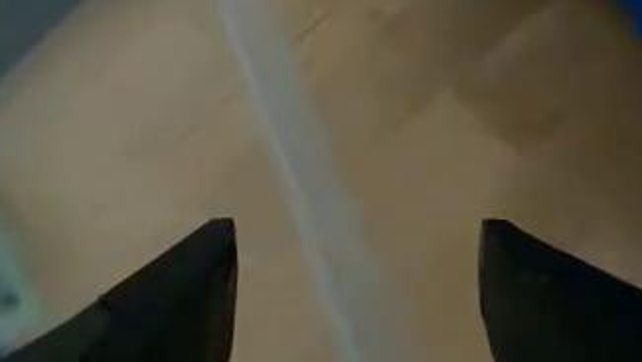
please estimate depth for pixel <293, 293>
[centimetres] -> 29.1 cm from the camera.
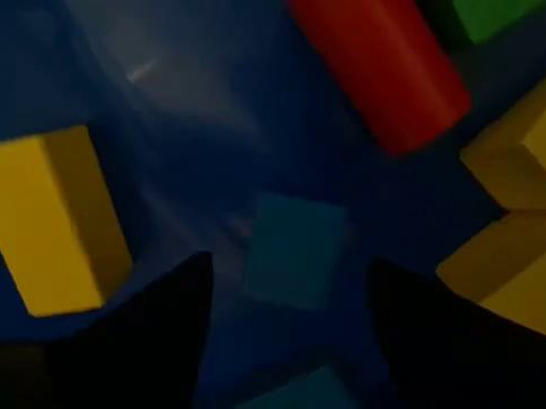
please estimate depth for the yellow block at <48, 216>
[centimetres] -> 11.8 cm from the camera.
